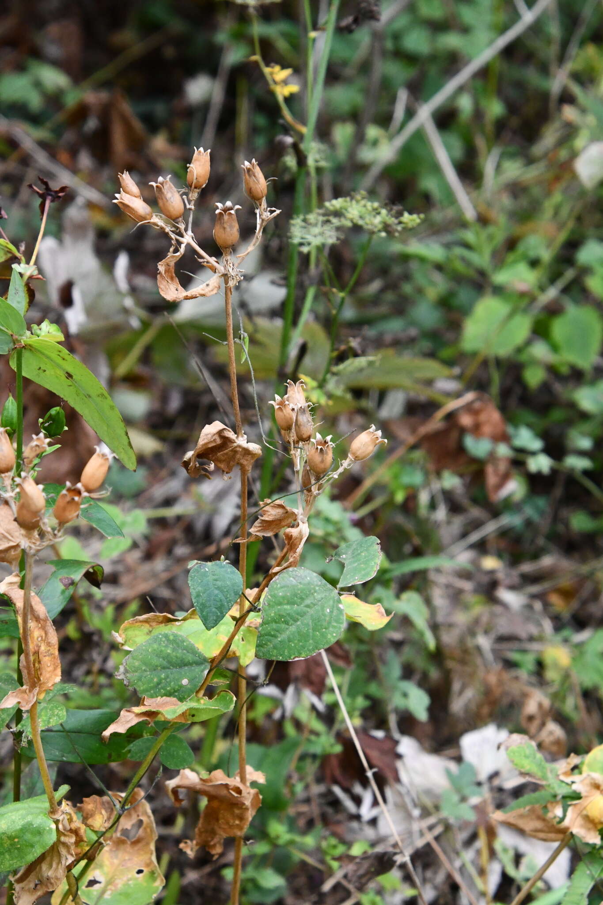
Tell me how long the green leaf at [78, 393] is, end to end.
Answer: ~0.060 metres
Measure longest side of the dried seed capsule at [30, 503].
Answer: ~0.013 metres
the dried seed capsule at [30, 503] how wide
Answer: ~0.007 metres
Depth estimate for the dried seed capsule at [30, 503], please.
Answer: ~0.263 metres
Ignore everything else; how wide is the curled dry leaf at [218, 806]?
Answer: ~0.027 metres
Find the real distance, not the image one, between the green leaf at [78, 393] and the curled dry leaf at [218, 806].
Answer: ~0.135 metres
